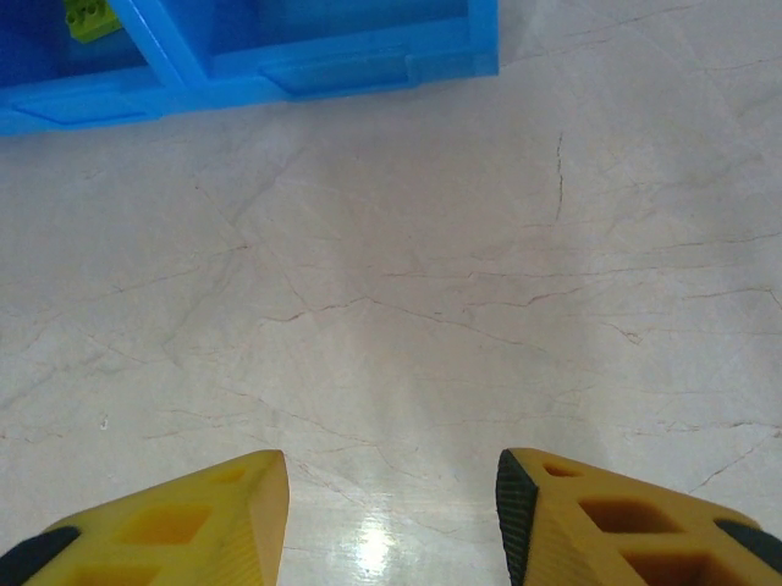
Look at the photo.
The horizontal and vertical correction to target the lime green lego is 190 mm to the left and 95 mm up.
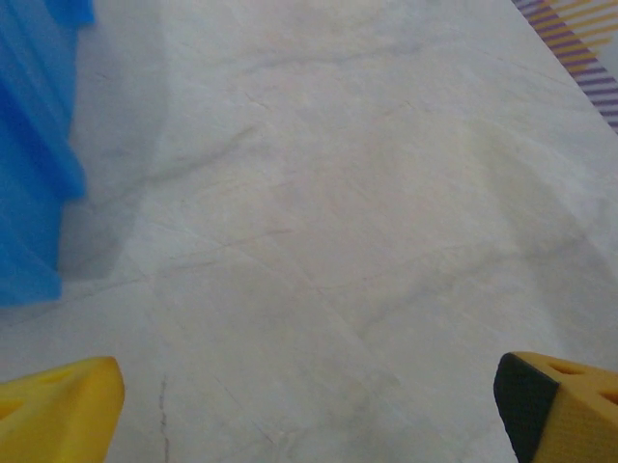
The horizontal and vertical correction to target the blue bin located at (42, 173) is 114 mm to the left and 25 mm up.
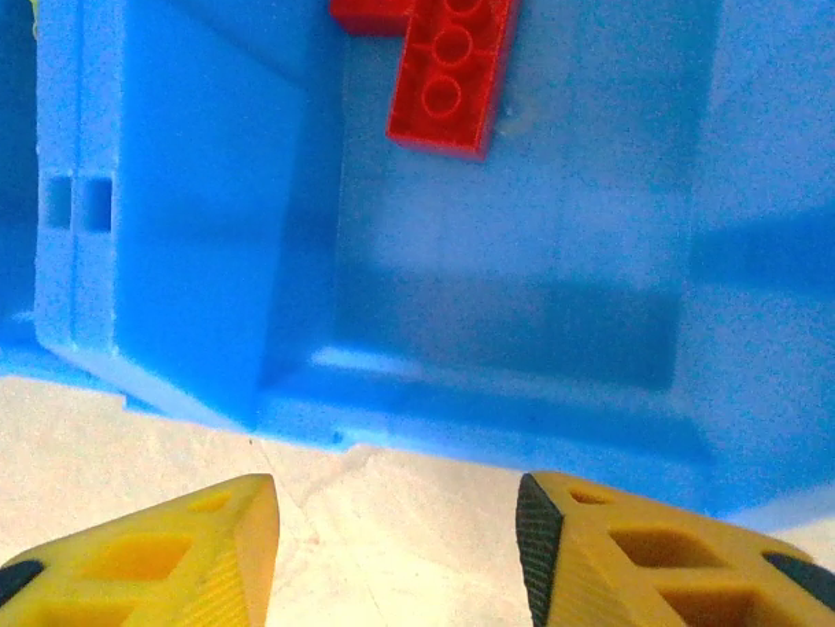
The horizontal and vertical correction to target the red lego located at (461, 29) is 21 mm to the right and 74 mm up.
